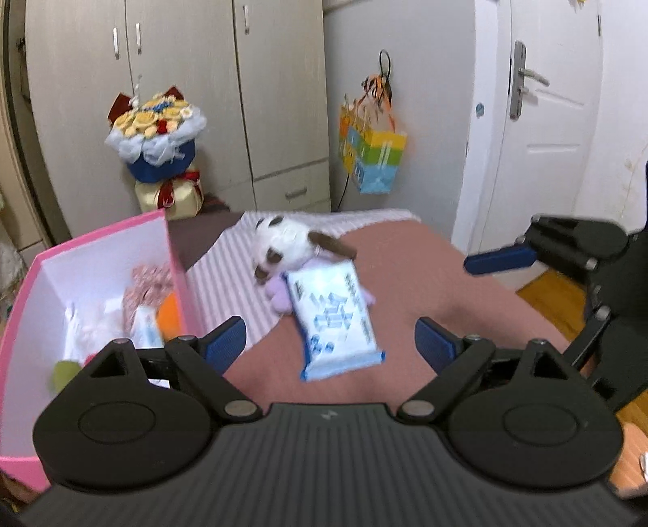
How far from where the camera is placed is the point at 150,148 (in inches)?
22.47

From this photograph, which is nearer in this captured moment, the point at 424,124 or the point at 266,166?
the point at 424,124

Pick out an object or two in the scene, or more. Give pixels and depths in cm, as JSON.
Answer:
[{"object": "blue-white tissue pack", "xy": [334, 320], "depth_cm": 29.1}, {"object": "plush dog", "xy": [284, 243], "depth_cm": 33.8}]

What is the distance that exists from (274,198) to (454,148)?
2.358 ft

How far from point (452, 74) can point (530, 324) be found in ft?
1.902

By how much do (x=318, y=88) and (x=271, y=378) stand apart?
1.054 meters

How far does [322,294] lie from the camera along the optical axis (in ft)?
1.012

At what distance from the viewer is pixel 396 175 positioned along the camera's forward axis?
0.894 m

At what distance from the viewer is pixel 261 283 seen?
0.377 meters

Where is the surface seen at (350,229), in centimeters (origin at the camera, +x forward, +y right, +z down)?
(49.1, 3.9, -3.4)

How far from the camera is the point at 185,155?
0.675 meters

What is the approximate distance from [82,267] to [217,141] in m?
0.736

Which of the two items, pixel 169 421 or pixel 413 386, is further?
pixel 413 386

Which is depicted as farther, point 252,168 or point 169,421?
point 252,168

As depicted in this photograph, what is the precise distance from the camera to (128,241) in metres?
0.317

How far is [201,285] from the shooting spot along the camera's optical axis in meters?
0.377

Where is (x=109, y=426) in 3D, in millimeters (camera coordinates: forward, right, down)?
(42, -45, 36)

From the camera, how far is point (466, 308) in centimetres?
33.7
